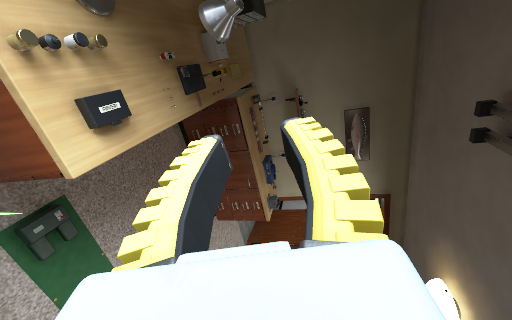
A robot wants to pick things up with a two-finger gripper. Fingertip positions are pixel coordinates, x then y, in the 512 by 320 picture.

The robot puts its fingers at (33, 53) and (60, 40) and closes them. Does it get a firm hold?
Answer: No

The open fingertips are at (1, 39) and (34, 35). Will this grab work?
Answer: Yes

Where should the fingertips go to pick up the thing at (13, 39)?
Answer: [[8, 27], [33, 53]]

